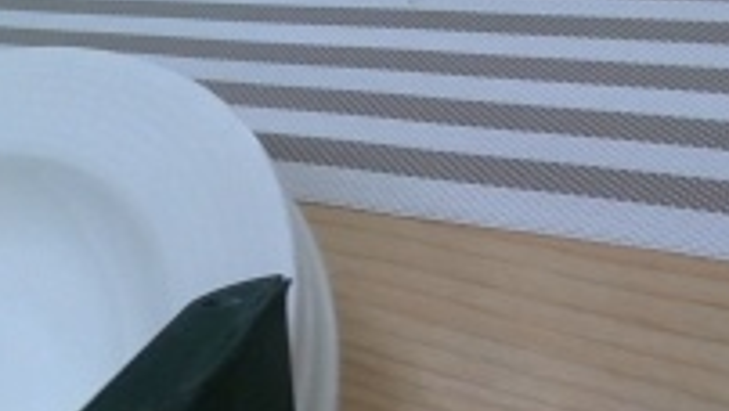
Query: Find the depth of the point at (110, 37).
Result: 13.1 in.
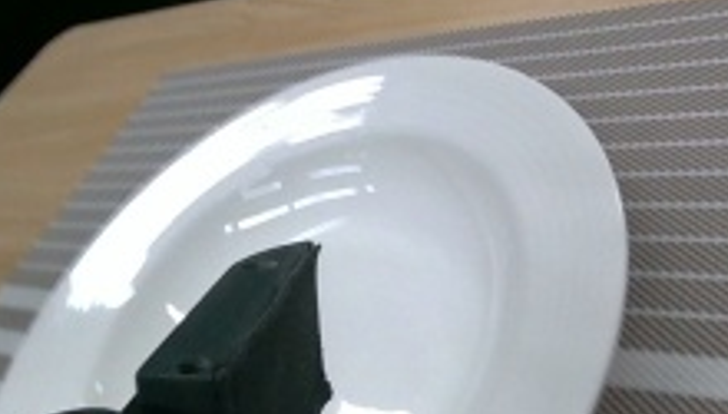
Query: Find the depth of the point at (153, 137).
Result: 16.2 in.
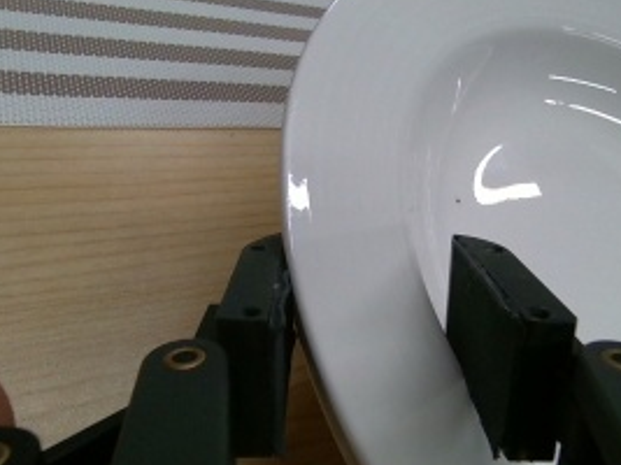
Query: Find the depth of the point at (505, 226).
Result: 6.0 in.
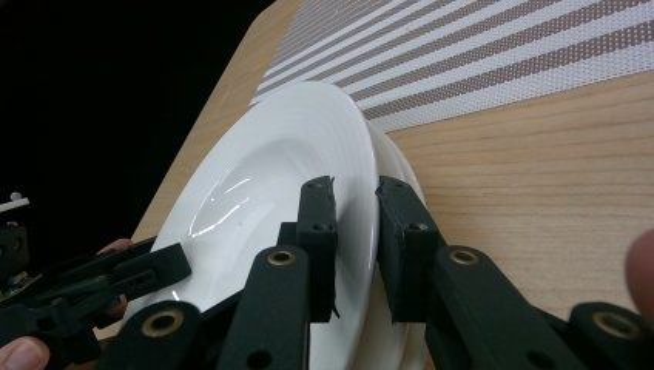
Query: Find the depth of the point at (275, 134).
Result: 7.8 in.
